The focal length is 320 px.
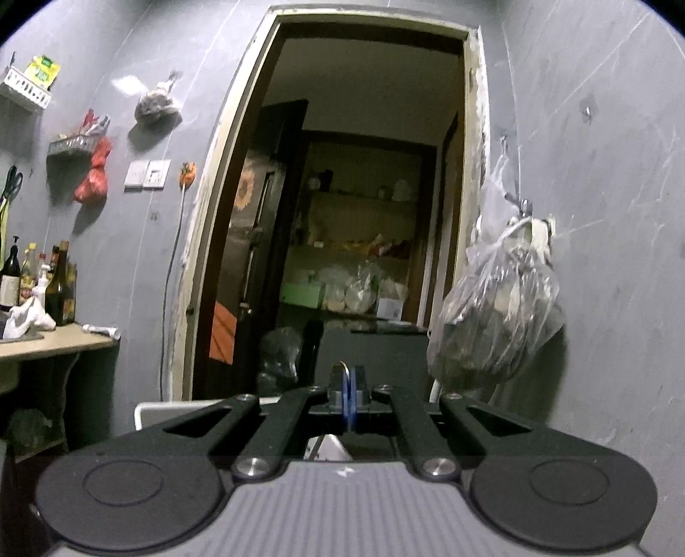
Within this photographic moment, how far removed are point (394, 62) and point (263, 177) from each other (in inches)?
35.83

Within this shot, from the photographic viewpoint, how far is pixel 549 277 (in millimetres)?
437

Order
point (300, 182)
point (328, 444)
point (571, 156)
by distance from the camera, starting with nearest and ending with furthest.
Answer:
1. point (328, 444)
2. point (571, 156)
3. point (300, 182)

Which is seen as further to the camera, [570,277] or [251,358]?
[251,358]

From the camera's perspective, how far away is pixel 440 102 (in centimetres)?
156.6

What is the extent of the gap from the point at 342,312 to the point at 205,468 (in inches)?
77.10

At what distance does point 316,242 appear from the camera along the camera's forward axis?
2000mm

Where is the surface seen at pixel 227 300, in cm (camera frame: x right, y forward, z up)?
(-61.1, 153.6, -1.2)

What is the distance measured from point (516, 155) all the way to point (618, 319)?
22.65 inches

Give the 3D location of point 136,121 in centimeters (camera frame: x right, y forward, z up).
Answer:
(-72.1, 78.2, 60.3)

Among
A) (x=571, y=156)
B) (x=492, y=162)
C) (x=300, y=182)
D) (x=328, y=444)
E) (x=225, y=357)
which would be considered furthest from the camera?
(x=300, y=182)

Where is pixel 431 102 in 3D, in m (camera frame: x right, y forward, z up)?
(0.494, 1.571, 1.153)

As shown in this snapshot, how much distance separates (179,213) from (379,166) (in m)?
1.581

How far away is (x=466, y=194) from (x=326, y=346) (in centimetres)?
68.9

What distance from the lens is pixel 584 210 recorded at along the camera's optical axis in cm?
43.6

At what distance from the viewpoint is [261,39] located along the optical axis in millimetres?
791

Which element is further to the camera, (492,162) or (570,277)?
(492,162)

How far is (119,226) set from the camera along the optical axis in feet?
2.554

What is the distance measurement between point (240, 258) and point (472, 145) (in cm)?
120.9

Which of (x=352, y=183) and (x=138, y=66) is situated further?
(x=352, y=183)

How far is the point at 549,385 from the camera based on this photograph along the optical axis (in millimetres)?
489

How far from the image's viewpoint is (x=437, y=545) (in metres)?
0.034

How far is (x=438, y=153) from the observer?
1.916m
